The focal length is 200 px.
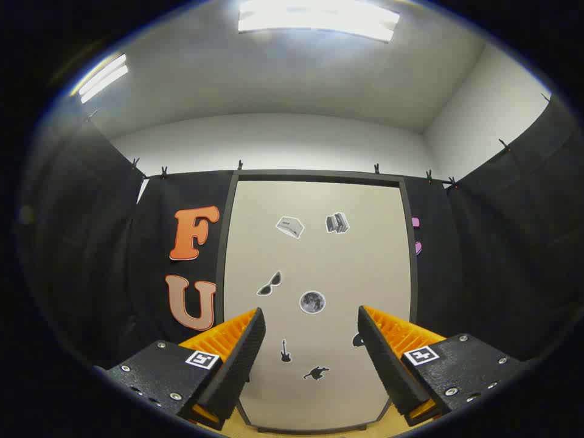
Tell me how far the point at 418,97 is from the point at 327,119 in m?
0.891

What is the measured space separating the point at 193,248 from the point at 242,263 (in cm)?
62.6

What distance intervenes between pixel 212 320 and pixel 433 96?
2.361 meters

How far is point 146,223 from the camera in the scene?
2.928ft

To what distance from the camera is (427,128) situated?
146.6cm

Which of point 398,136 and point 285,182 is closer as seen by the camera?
point 285,182

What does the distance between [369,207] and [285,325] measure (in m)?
0.281

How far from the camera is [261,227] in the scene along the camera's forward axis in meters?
0.345

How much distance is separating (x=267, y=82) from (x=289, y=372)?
1879 mm

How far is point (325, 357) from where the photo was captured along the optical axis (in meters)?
0.247

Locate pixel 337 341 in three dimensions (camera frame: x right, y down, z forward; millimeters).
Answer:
(68, 227, 259)

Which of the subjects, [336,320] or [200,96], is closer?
[336,320]

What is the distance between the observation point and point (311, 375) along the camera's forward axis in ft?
0.764

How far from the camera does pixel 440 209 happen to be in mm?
844

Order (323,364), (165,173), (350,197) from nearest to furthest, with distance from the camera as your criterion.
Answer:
1. (323,364)
2. (350,197)
3. (165,173)

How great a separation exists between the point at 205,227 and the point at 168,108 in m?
1.688

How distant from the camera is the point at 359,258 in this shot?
31.5cm

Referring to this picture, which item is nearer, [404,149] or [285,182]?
[285,182]

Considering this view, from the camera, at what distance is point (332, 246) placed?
326mm

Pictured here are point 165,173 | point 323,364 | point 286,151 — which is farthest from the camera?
point 286,151

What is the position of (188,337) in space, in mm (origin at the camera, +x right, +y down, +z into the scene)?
(-491, 602, 655)

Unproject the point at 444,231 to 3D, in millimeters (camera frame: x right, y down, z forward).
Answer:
(770, 65, 794)

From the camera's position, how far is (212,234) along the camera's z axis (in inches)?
33.42
